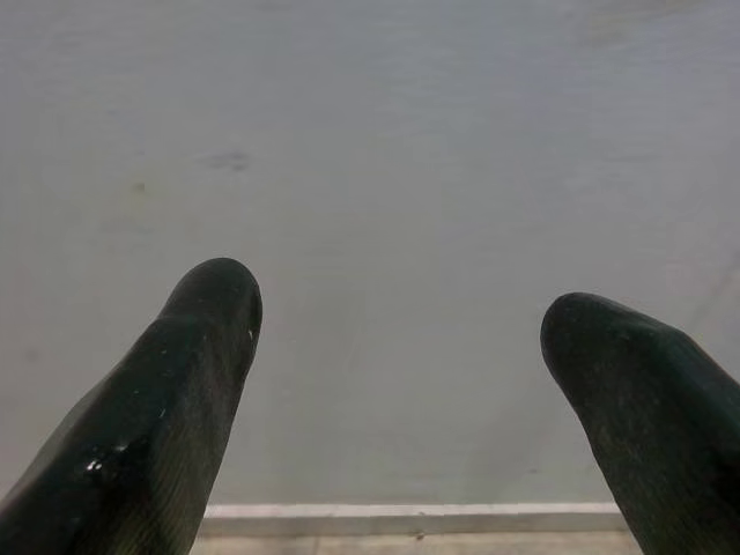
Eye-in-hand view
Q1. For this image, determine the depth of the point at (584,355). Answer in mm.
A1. 88 millimetres

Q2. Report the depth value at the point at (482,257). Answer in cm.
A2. 41.5 centimetres

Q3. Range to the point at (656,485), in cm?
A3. 6.8 centimetres

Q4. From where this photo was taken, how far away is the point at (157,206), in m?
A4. 0.367 metres

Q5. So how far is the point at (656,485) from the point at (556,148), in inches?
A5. 12.8 inches

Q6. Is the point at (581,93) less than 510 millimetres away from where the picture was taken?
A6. Yes

